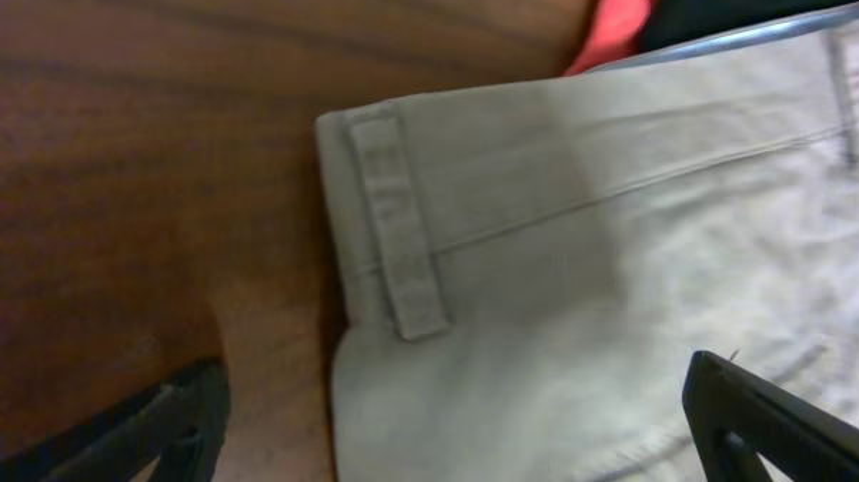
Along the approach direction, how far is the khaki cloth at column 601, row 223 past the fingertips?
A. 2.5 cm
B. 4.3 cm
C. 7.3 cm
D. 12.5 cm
B
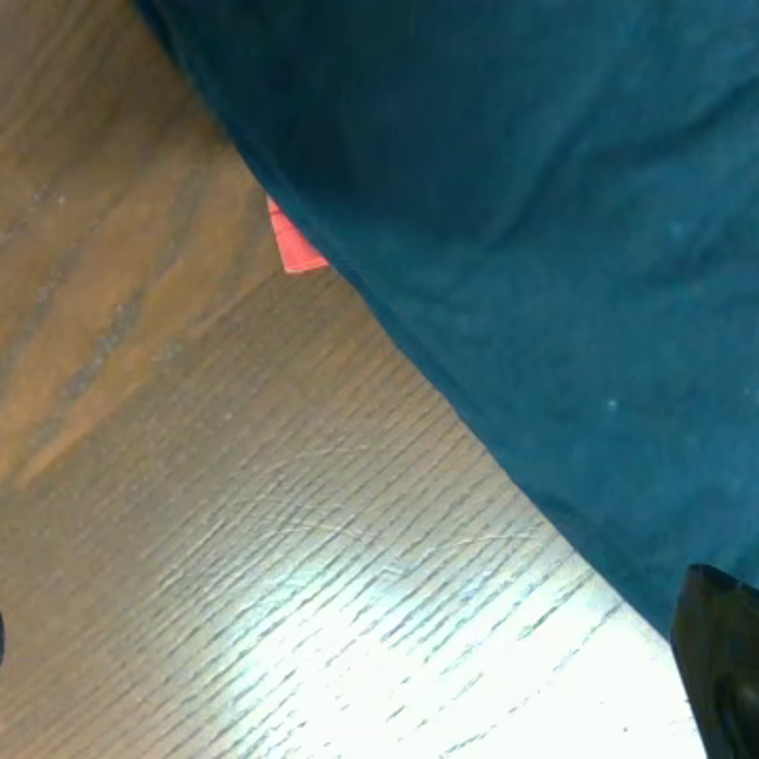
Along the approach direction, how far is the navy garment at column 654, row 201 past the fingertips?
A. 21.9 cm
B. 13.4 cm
B
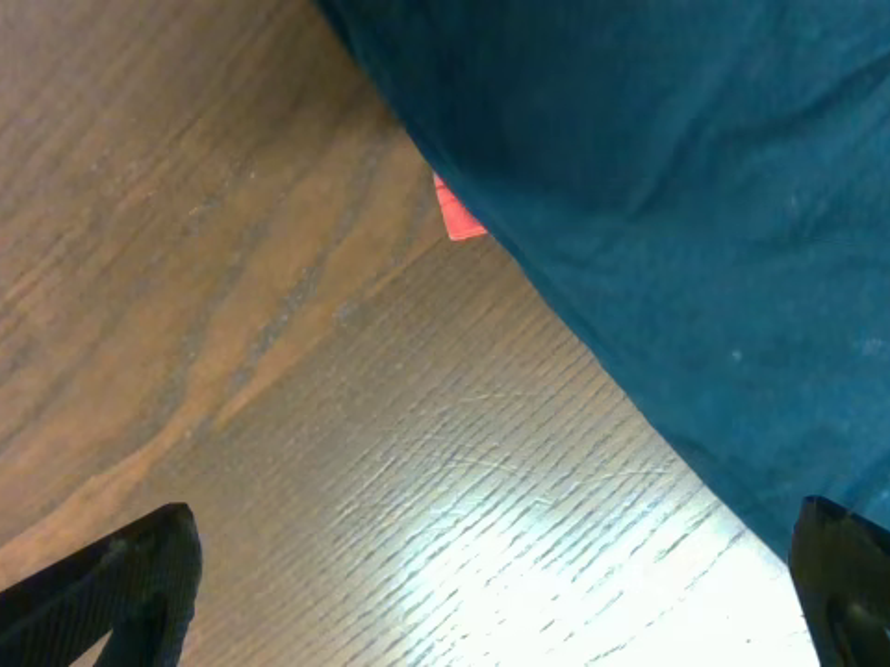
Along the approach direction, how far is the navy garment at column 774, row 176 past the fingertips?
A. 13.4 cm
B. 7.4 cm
A
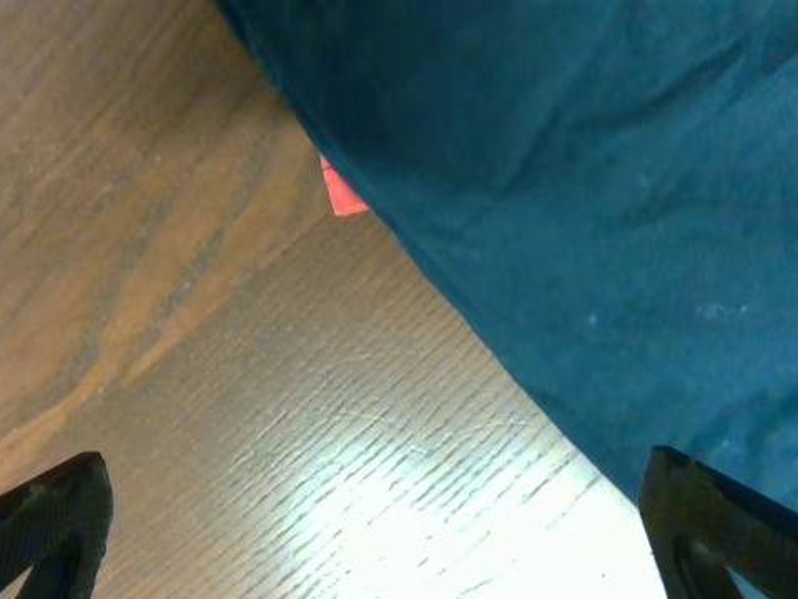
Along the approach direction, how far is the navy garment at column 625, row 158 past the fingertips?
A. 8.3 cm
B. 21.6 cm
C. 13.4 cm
C
